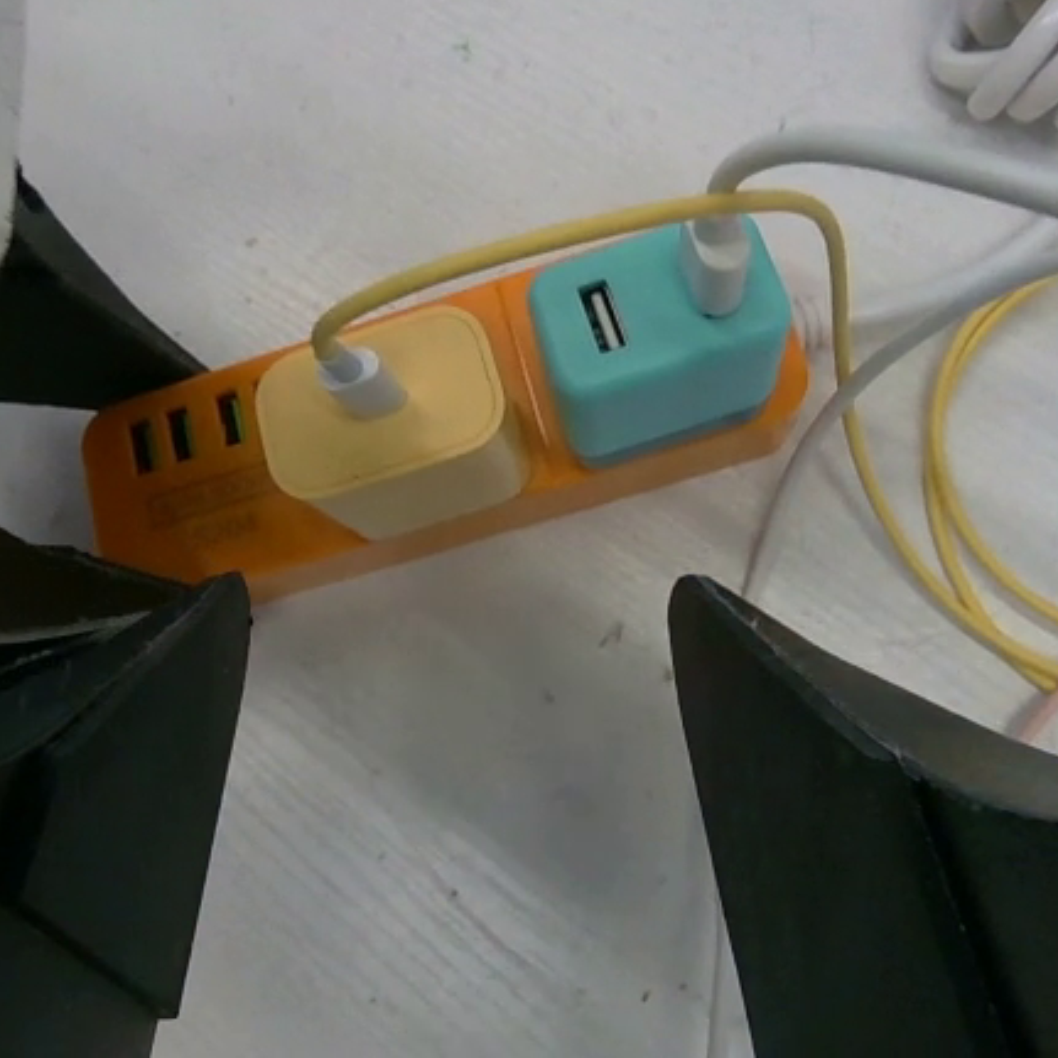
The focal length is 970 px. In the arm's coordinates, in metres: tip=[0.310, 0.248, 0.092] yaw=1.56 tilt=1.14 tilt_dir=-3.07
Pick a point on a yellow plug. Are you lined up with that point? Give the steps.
Yellow plug: at (443, 457)
Going straight down, the gripper lands at: (521, 646)
Offset right in the picture ≈ -0.003 m
Offset up in the picture ≈ 0.025 m
Picture right, in the arm's axes = (cos(yaw), sin(yaw)) = (cos(1.56), sin(1.56)) = (0.011, 1.000)
Picture up, in the arm's axes = (-sin(yaw), cos(yaw)) = (-1.000, 0.011)
Move = offset right × picture right + offset up × picture up = -0.003 × (0.011, 1.000) + 0.025 × (-1.000, 0.011) = (-0.025, -0.003) m
Goal = tip + move = (0.310, 0.248) + (-0.025, -0.003) = (0.285, 0.245) m
Length of the move = √((-0.025)² + (-0.003)²) = 0.025 m
Lined up (within 0.02 m)? 0.025 ≥ 0.02, so no
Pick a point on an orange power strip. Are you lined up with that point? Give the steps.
Orange power strip: at (187, 504)
Going straight down, the gripper lands at: (521, 646)
Offset right in the picture ≈ -0.069 m
Offset up in the picture ≈ 0.029 m
Picture right, in the arm's axes = (cos(yaw), sin(yaw)) = (cos(1.56), sin(1.56)) = (0.011, 1.000)
Picture up, in the arm's axes = (-sin(yaw), cos(yaw)) = (-1.000, 0.011)
Move = offset right × picture right + offset up × picture up = -0.069 × (0.011, 1.000) + 0.029 × (-1.000, 0.011) = (-0.030, -0.069) m
Goal = tip + move = (0.310, 0.248) + (-0.030, -0.069) = (0.280, 0.179) m
Length of the move = √((-0.030)² + (-0.069)²) = 0.075 m
Lined up (within 0.02 m)? 0.075 ≥ 0.02, so no
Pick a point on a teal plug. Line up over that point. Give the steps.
Teal plug: at (646, 371)
Going straight down, the gripper lands at: (521, 646)
Offset right in the picture ≈ 0.031 m
Offset up in the picture ≈ 0.039 m
Picture right, in the arm's axes = (cos(yaw), sin(yaw)) = (cos(1.56), sin(1.56)) = (0.011, 1.000)
Picture up, in the arm's axes = (-sin(yaw), cos(yaw)) = (-1.000, 0.011)
Move = offset right × picture right + offset up × picture up = 0.031 × (0.011, 1.000) + 0.039 × (-1.000, 0.011) = (-0.039, 0.031) m
Goal = tip + move = (0.310, 0.248) + (-0.039, 0.031) = (0.271, 0.279) m
Length of the move = √((-0.039)² + 0.031²) = 0.050 m
Already lined up (within 0.02 m)? 0.050 ≥ 0.02, so no
